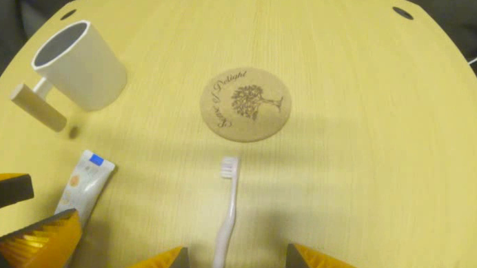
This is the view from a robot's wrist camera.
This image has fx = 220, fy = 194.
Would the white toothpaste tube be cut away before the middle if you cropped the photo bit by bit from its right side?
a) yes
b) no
b) no
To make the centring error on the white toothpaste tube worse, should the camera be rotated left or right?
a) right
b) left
a) right
